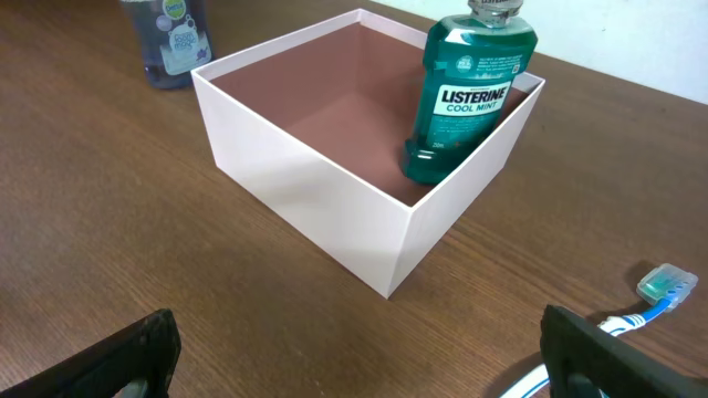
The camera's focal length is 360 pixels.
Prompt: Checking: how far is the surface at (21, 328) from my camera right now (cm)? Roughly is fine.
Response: 22 cm

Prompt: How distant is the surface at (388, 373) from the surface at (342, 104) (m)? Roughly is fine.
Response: 0.28 m

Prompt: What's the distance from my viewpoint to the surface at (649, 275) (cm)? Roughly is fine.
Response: 26 cm

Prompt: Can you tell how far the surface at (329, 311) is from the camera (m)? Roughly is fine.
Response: 0.24 m

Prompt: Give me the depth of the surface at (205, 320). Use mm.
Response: 228 mm

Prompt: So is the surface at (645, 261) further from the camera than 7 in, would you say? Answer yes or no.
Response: yes

